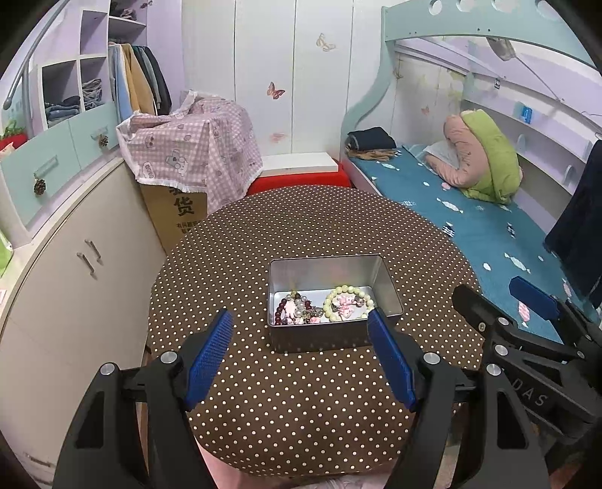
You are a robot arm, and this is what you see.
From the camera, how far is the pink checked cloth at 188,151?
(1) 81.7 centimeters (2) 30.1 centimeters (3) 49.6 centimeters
1

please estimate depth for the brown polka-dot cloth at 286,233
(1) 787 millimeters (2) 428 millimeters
2

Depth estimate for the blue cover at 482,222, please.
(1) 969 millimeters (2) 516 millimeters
1

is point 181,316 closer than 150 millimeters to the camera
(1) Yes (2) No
2

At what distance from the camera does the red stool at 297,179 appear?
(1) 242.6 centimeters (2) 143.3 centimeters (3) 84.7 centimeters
2

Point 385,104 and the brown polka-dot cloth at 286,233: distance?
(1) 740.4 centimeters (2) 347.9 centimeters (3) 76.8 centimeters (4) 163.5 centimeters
4

